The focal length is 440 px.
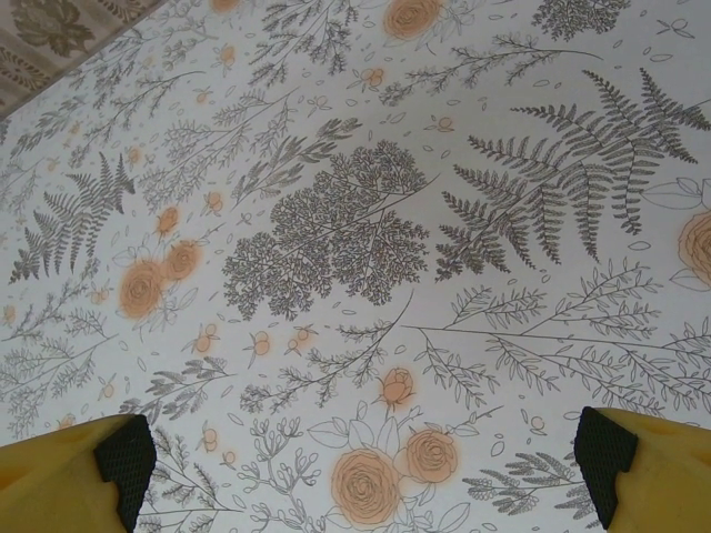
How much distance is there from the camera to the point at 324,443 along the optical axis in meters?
0.248

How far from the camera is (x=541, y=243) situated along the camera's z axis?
23.1 cm

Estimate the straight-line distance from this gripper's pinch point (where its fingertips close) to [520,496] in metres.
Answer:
0.156

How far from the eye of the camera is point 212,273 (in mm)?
308

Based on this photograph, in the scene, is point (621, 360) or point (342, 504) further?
point (342, 504)

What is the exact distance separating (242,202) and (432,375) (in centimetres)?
18.1

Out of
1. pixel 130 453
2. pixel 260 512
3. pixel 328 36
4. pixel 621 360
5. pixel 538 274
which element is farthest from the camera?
pixel 328 36

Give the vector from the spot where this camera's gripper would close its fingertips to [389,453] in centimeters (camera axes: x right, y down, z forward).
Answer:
(1.5, 6.6, 14.0)

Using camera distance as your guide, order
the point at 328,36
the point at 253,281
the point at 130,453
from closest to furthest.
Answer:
1. the point at 130,453
2. the point at 253,281
3. the point at 328,36

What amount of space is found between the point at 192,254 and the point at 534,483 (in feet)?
0.856

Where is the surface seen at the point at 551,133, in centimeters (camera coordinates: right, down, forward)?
(10.9, -7.5, 24.3)

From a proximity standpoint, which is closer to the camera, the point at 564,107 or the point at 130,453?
the point at 130,453

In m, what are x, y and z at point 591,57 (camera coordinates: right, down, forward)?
(0.133, -0.120, 0.246)

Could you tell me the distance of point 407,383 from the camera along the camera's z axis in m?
0.239

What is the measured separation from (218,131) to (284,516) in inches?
10.83

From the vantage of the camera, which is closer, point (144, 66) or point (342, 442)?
point (342, 442)

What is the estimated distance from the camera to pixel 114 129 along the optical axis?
1.277 ft

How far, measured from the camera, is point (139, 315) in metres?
0.324

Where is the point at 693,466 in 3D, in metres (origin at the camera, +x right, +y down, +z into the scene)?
(0.050, 0.030, 0.064)

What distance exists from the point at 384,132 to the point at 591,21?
0.136 m

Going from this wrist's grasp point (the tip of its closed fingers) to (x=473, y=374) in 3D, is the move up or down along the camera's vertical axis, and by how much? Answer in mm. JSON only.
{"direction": "down", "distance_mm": 22}

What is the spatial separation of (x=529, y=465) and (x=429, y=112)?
20.9 cm

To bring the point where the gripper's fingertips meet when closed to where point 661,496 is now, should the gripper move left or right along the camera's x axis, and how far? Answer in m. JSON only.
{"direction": "right", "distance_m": 0.047}

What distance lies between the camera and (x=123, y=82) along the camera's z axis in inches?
15.81

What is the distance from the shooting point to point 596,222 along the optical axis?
0.733ft

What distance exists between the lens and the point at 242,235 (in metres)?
0.306

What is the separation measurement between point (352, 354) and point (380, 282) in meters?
0.046
